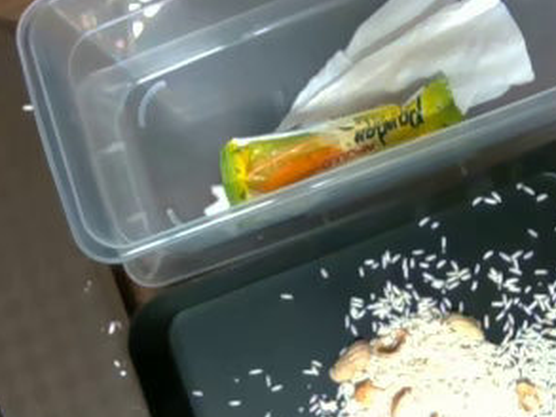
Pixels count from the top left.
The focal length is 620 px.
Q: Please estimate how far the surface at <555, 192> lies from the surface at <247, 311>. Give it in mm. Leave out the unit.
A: 187
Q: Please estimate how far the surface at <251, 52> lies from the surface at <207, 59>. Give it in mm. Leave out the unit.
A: 27
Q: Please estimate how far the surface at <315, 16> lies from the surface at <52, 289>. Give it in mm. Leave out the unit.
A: 230
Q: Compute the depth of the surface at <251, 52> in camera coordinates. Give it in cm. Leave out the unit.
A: 38.0
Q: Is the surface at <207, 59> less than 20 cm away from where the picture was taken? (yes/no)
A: no
